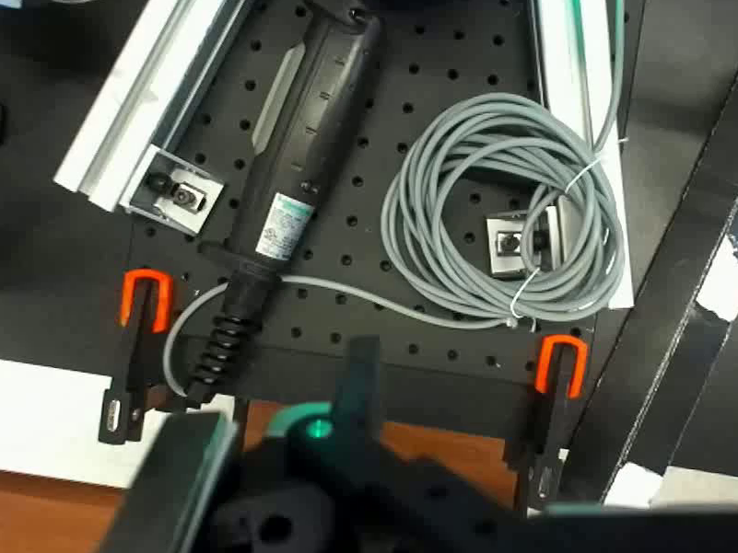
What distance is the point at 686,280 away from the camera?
424mm

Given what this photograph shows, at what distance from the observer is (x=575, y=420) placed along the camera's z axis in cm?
43.8

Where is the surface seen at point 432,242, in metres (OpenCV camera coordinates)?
(0.039, -0.021, 0.409)

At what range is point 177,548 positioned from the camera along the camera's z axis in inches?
3.49

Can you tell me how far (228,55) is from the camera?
0.459 m

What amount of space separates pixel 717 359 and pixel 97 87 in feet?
1.475

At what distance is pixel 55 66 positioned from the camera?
47.9 cm

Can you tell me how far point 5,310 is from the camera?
0.488m

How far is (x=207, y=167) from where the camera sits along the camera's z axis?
46.2 cm

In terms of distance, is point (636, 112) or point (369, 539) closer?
point (369, 539)

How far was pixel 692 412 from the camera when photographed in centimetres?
42.8

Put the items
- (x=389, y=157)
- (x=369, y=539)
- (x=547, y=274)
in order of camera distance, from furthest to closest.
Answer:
1. (x=389, y=157)
2. (x=547, y=274)
3. (x=369, y=539)

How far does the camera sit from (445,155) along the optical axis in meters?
0.405

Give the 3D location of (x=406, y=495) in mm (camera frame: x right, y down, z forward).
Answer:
(5, 29, 89)

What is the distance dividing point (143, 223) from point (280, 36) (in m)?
0.153

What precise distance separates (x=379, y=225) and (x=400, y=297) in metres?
0.049

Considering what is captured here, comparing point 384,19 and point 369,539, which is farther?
point 384,19

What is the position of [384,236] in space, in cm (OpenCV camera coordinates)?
(1.0, -2.6, 42.9)

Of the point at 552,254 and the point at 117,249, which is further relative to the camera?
the point at 117,249

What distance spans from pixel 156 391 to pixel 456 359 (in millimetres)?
202

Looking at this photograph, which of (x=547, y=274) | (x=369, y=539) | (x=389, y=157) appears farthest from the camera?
(x=389, y=157)

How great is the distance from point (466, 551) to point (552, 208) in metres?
0.353

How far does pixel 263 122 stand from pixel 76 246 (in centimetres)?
15.9
